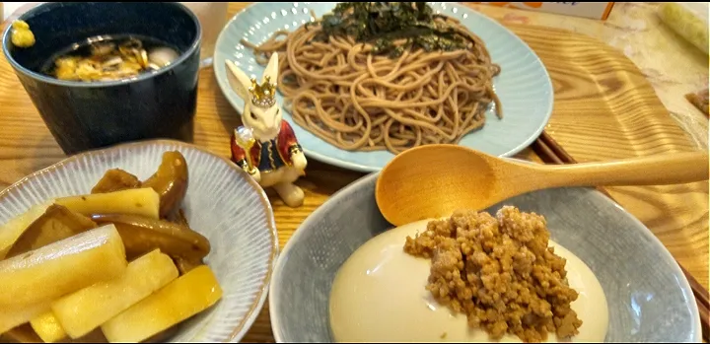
### Quick one: depth of the rabbit figurine near (265, 134)?
0.281 m

### am i right that the simmered vegetable near (156, 237) is further from camera than the wooden spoon near (505, 177)
Answer yes or no.
no

### How far are the simmered vegetable near (156, 237) and the wooden spoon near (505, 177) from each other?
0.149 m

### How far away from the viewer does the spot at (422, 36) sit?
0.408 m

